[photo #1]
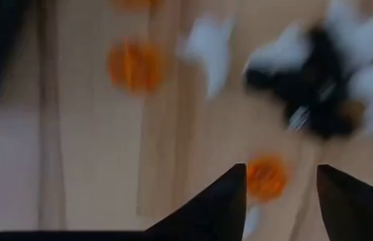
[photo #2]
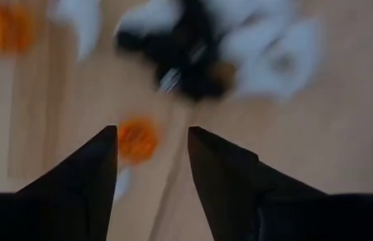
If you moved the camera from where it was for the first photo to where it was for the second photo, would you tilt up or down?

down

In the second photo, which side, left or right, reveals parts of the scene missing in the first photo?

right

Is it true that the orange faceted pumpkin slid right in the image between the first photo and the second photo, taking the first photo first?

no

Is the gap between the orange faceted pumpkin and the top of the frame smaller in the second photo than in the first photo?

yes

